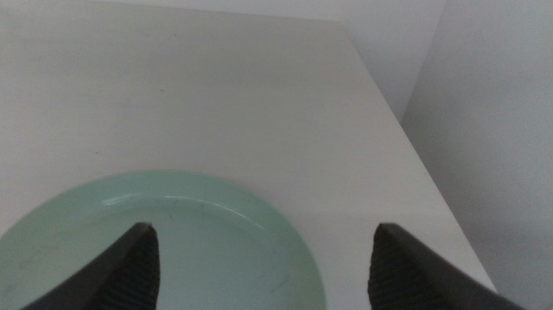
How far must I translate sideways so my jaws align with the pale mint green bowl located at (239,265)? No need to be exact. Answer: 1 cm left.
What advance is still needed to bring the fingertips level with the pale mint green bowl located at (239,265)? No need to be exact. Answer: The pale mint green bowl located at (239,265) is 12 cm ahead.
